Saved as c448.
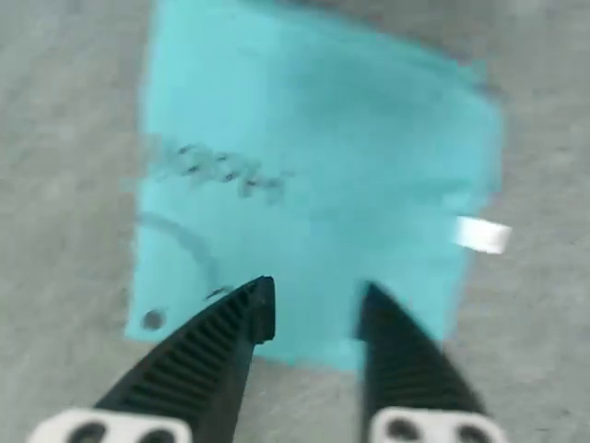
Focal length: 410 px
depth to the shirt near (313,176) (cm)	21
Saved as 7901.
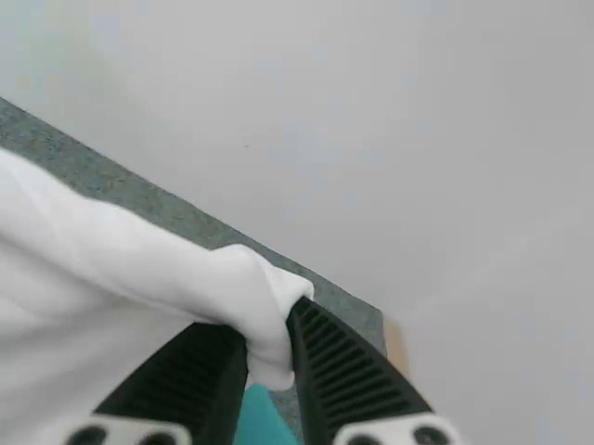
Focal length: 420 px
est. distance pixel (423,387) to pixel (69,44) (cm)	69
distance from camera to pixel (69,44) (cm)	47
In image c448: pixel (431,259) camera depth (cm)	22
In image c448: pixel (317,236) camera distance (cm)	21
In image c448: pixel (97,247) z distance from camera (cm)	21
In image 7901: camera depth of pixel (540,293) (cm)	60
